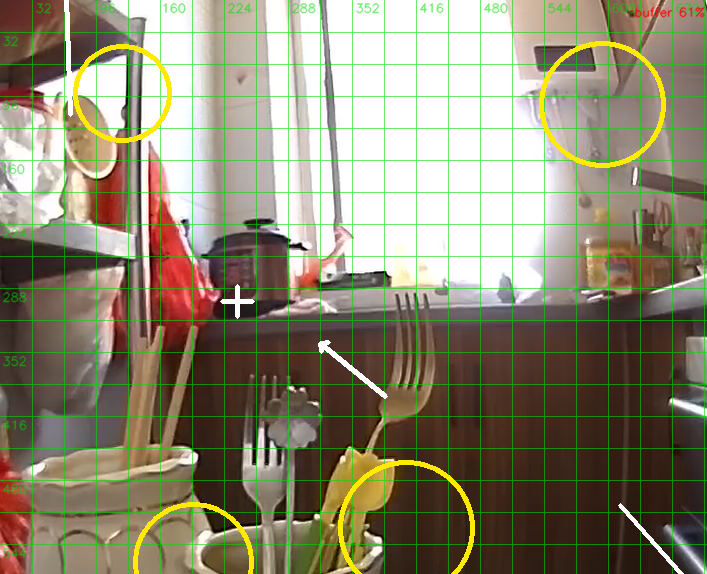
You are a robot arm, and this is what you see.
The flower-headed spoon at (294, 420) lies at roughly 0.3 m from the camera.
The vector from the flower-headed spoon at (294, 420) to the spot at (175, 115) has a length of 1.8 m.
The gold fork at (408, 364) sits 0.3 m from the camera.
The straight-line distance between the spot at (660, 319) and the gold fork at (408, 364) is 1.0 m.
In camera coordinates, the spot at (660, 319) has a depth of 1.1 m.
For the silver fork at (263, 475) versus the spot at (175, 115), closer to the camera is the silver fork at (263, 475).
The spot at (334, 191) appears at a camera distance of 2.3 m.
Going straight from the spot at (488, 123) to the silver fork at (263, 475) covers 2.0 m.
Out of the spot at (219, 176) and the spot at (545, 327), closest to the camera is the spot at (545, 327).
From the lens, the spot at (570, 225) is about 2.0 m away.
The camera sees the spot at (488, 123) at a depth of 2.1 m.
